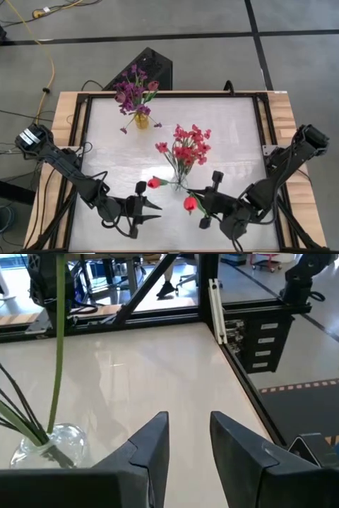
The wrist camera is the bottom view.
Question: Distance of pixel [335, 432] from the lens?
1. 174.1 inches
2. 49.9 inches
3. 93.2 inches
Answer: 2

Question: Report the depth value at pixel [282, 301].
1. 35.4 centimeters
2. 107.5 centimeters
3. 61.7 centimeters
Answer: 3

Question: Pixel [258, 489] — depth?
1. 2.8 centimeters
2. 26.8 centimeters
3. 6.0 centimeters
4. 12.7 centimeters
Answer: 3

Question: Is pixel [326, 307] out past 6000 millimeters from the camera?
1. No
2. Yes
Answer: 1

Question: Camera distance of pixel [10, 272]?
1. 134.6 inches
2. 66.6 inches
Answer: 1

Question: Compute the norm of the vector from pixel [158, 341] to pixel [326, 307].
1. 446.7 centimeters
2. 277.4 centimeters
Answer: 2

